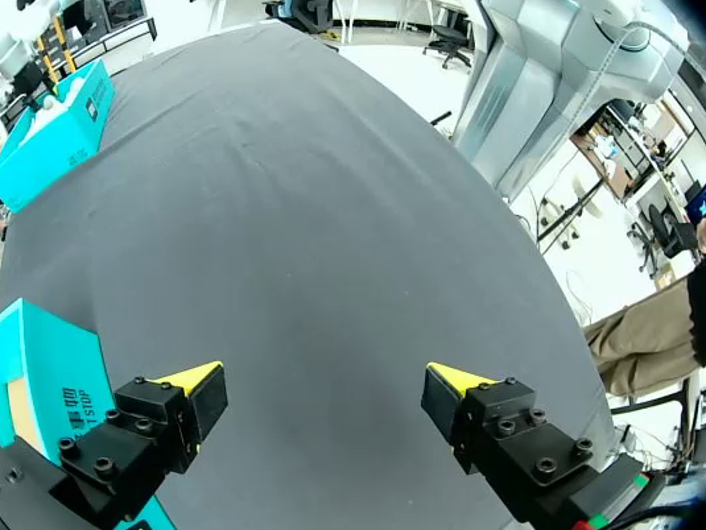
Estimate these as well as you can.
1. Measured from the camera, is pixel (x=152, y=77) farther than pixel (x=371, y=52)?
No.
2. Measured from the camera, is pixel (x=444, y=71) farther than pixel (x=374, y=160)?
Yes.
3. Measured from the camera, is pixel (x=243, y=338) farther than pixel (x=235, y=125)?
No.
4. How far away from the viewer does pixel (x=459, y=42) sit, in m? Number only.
2.339
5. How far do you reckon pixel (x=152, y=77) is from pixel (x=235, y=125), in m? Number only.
0.471
